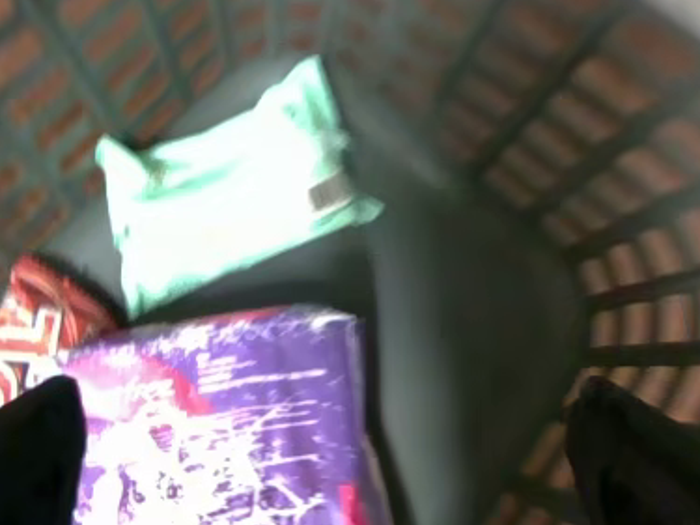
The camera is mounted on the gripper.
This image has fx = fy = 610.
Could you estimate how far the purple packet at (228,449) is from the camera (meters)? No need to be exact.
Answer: 0.22 m.
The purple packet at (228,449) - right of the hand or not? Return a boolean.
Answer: False
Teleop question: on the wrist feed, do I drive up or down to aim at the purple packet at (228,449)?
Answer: Down.
